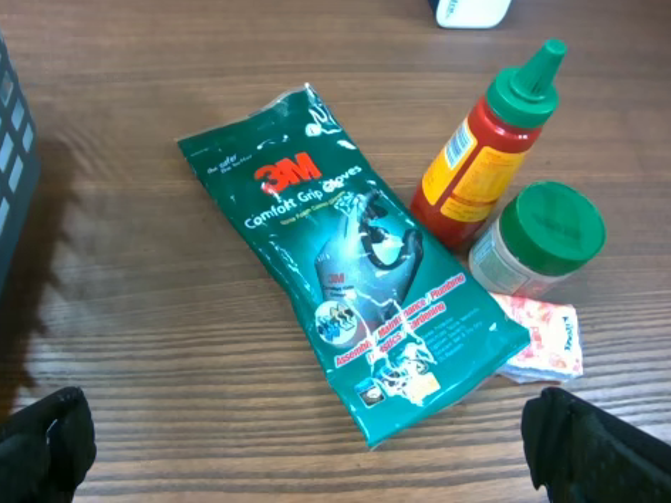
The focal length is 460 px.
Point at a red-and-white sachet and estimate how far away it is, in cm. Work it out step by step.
Position in the image: (542, 340)
Opposite edges: (536, 301), (539, 381)
Size in the image = √((539 - 536)² + (381 - 301)²) = 80 px
Actual size ≈ 5.8 cm
Depth = focal length · actual size / size in the image = 460 · 5.8 / 80 = 33.4 cm
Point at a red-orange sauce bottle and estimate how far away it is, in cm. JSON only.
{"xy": [484, 148], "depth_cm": 30.0}
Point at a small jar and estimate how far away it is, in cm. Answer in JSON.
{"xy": [546, 235], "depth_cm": 30.9}
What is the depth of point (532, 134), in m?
0.28
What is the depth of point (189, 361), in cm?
32.3
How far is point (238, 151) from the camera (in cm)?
39.6
